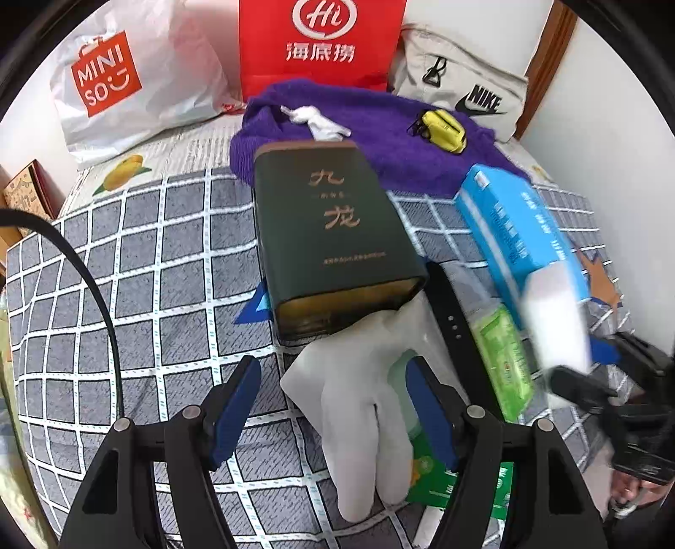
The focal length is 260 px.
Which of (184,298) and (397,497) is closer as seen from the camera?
(397,497)

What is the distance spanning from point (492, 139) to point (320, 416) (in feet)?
1.45

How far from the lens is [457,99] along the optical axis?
309 mm

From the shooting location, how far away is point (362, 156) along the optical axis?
0.16 metres

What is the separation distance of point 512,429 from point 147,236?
0.26 m

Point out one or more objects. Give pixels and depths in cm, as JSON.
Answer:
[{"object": "white glove", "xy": [359, 405], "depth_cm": 11.1}]

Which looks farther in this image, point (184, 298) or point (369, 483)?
point (184, 298)

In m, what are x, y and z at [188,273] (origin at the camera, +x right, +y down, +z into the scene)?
(-0.103, -0.015, 0.164)

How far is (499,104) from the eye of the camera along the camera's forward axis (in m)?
0.32

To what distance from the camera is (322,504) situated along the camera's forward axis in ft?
0.35

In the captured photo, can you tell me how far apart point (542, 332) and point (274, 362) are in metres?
0.15

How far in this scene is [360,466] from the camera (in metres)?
0.10

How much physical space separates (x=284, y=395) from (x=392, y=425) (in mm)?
61

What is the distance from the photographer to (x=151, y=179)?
0.21m

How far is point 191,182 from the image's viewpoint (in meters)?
0.19

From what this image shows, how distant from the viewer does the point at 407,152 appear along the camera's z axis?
268 mm

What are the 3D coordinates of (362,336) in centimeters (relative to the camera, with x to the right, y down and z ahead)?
(1.5, 2.2, 13.0)

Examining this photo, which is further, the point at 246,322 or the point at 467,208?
the point at 467,208
